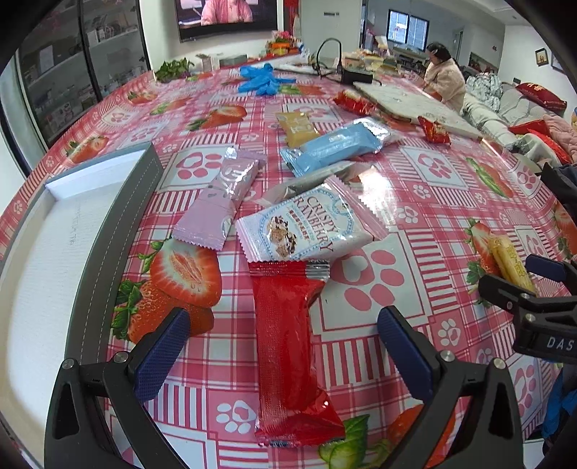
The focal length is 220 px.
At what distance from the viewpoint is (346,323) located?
0.356 feet

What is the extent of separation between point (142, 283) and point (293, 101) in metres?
0.308

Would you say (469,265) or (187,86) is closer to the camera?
(469,265)

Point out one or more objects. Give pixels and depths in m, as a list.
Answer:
- white cranberry bar (307, 227): 0.119 m
- grey tray (119, 217): 0.118 m
- red packet (289, 354): 0.082 m
- small yellow packet (298, 128): 0.197 m
- strawberry tablecloth (415, 253): 0.131 m
- lilac packet (220, 202): 0.140 m

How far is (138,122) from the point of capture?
0.288 metres

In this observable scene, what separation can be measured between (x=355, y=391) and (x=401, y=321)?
41mm

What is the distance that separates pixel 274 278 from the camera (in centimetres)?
10.3

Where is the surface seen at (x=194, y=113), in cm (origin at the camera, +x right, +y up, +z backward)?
(-13.4, 20.2, -27.3)

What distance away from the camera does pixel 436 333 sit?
0.328 ft

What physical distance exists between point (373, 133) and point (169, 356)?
0.241 meters

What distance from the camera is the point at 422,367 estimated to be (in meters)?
0.059

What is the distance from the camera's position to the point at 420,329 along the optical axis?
0.337 feet

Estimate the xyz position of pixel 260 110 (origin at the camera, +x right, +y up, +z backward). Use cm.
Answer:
(-3.1, 18.6, -26.1)

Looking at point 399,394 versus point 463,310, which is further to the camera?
point 463,310

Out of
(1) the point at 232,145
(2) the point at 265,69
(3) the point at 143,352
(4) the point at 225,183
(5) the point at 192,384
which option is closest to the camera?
(3) the point at 143,352

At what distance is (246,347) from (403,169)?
202mm

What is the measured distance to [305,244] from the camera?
0.115 meters

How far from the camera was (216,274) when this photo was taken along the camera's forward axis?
0.126 meters
